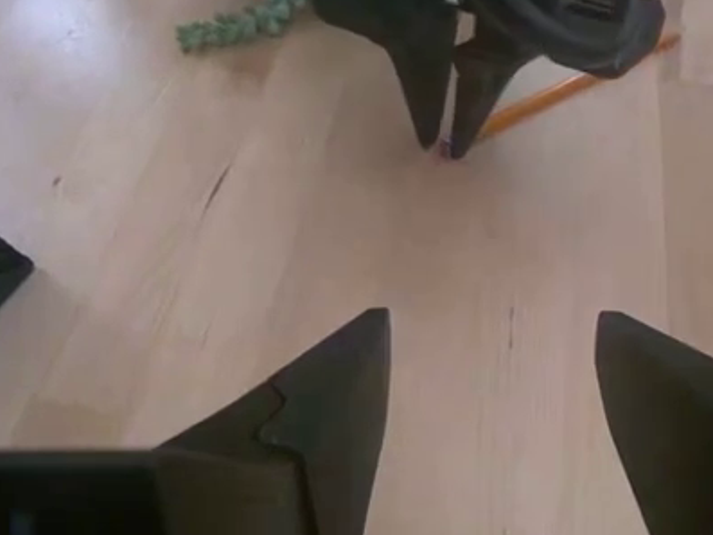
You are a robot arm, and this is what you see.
- What distance is the spot at (563, 474) from the camera at in centimeters?
- 23.3 centimetres, roughly.
- The spot at (117, 282) is how far from the camera in centimeters?
- 30.5 centimetres, roughly.
- If you measured straight from the spot at (65, 92) to the spot at (117, 282) with a ruler, what would you get in centimeters?
- My estimate is 14.4 centimetres.
- Which sits closer to the camera, the spot at (65, 92) or the spot at (546, 370), in this frame?
- The spot at (546, 370) is closer.
- What's the spatial distance between the spot at (241, 347) and the spot at (537, 327) in centimeters?
- The distance is about 13.7 centimetres.
- 20 centimetres — is the spot at (33, 105) closer than that to the camera? (yes/no)
- no
